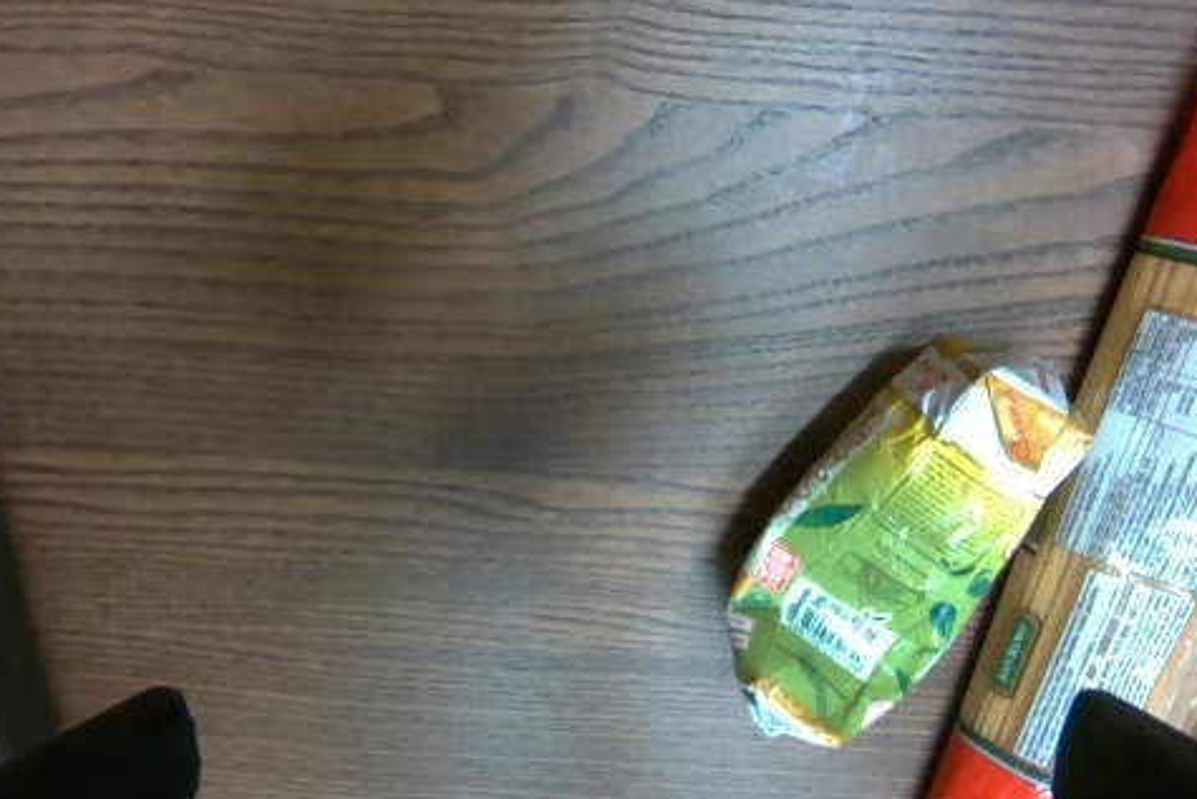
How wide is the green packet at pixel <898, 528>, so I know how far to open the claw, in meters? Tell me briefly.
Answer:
The real-world width of the green packet at pixel <898, 528> is close to 0.064 m.
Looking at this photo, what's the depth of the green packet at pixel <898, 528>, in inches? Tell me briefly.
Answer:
The depth of the green packet at pixel <898, 528> is 9.6 in.
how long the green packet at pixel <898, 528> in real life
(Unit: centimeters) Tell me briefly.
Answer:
The actual length of the green packet at pixel <898, 528> is close to 13.9 cm.
